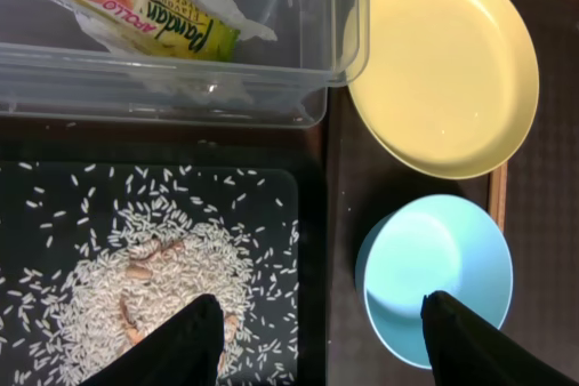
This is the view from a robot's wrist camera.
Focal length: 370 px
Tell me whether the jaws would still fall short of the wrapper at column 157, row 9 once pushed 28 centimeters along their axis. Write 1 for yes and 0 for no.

0

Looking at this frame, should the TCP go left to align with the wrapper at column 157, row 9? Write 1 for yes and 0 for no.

1

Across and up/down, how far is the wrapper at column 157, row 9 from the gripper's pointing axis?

9.6 centimeters left; 6.7 centimeters up

